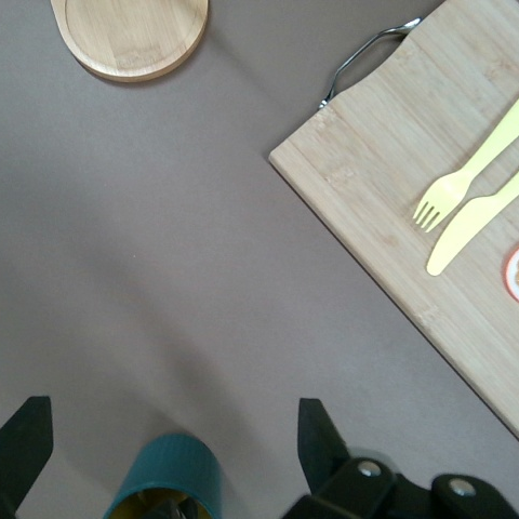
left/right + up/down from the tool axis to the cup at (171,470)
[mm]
left 10 mm, down 90 mm

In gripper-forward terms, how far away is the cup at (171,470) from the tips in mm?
about 115 mm

